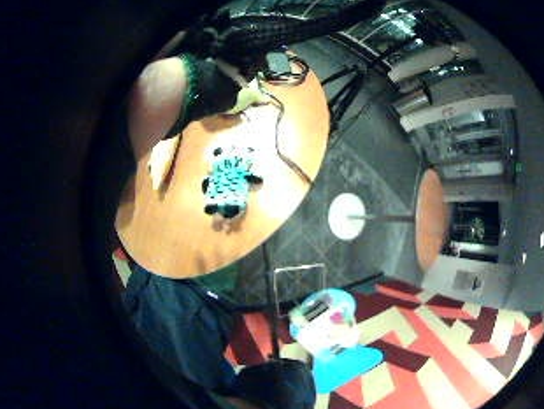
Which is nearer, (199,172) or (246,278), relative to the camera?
(199,172)

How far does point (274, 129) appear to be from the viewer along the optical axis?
322mm

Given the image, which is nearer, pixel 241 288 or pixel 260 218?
pixel 260 218

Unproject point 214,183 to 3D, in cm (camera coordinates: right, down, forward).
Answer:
(-10.2, -3.5, 24.5)

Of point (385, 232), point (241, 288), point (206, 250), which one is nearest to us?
point (206, 250)

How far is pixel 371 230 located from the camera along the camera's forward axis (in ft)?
5.86

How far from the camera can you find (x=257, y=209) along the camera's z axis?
308 millimetres

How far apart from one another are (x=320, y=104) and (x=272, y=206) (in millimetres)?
324

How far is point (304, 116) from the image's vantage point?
33.2cm

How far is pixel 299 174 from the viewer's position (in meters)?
0.32

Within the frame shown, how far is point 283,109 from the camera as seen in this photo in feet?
1.03

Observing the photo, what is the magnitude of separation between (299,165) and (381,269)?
243.3cm

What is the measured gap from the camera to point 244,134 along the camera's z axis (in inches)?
12.29

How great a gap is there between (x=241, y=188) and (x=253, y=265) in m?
1.38

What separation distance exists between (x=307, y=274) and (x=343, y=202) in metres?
1.05

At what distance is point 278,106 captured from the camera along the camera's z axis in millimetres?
326

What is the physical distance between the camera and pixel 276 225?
0.31 m

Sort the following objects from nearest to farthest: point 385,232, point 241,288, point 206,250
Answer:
point 206,250, point 241,288, point 385,232

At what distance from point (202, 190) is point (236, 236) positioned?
0.12 meters

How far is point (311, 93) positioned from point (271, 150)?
232 mm

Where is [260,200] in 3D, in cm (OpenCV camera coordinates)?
(-2.5, -0.7, 31.0)

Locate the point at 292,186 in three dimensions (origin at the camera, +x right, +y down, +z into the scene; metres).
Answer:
(0.045, -0.039, 0.321)

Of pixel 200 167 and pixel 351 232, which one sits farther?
pixel 351 232
